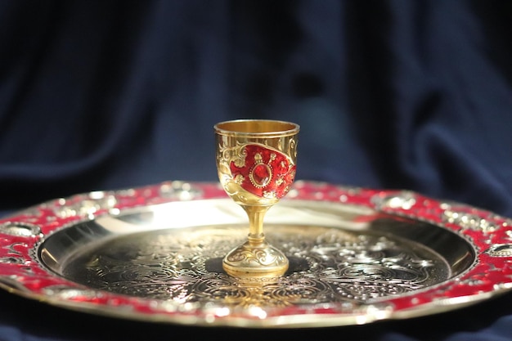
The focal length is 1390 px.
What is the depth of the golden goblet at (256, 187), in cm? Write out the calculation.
Opposite edges: (256, 120), (256, 278)
Physical span ≈ 7.5 cm
Span in pixels = 278 − 120 = 158 px
Depth = focal length × physical span / span in pixels = 1390 × 7.5 / 158 = 66.0 cm
